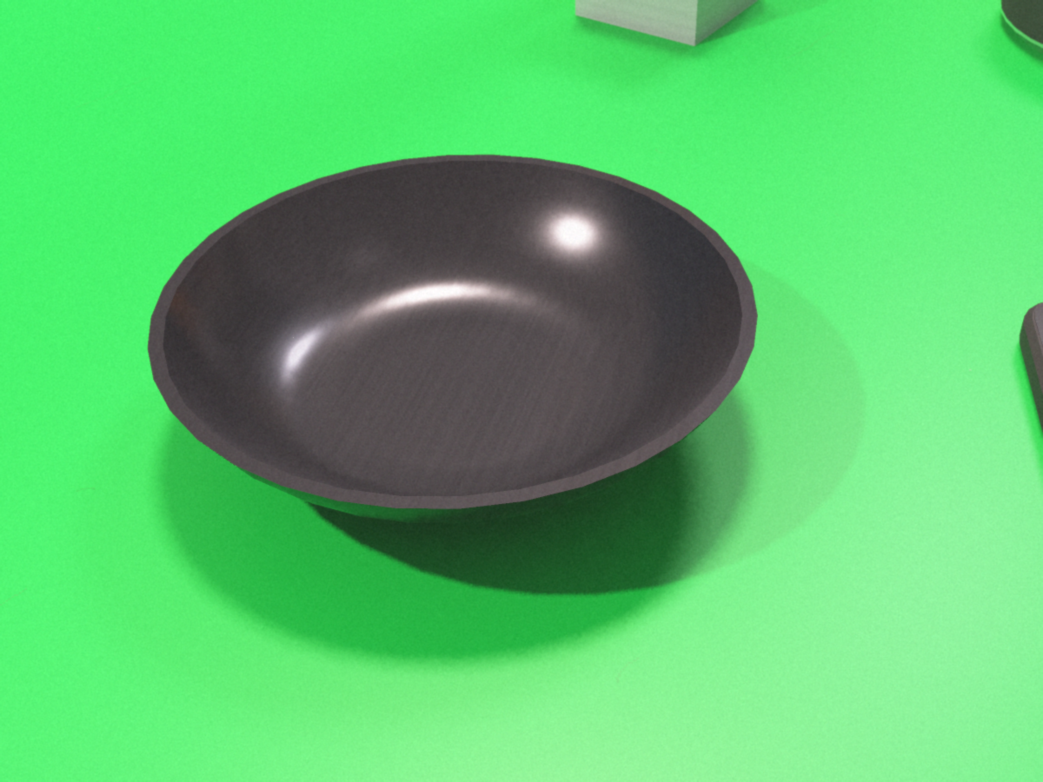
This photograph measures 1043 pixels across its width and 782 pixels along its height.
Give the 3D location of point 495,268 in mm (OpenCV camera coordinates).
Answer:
(-6, -28, 314)

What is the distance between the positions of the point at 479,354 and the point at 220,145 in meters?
0.13

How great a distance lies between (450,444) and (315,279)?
0.194 ft

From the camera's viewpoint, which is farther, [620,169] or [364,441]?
[620,169]

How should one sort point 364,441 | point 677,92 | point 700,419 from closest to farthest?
1. point 700,419
2. point 364,441
3. point 677,92

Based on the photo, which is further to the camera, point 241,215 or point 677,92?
point 677,92

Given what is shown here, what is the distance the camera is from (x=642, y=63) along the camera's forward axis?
0.41m

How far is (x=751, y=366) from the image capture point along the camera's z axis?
0.30 m

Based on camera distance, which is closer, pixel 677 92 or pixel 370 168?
pixel 370 168

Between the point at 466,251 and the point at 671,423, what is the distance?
82 mm

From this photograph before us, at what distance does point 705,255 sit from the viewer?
0.29 m

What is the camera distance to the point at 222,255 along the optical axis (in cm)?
29.2

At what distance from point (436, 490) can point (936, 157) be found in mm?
185

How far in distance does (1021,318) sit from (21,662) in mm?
222

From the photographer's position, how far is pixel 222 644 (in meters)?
0.24

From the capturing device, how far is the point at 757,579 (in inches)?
9.70

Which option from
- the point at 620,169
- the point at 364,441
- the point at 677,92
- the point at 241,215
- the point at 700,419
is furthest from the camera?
the point at 677,92

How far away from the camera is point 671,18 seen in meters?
0.42

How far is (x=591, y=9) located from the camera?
439 millimetres

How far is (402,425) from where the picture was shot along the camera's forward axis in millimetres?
276

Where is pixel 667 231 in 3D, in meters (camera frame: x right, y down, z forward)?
(0.032, -0.035, 0.297)

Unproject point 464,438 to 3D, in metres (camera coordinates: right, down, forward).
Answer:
(-0.011, 0.010, 0.273)

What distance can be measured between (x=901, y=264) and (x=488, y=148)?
11.8 cm
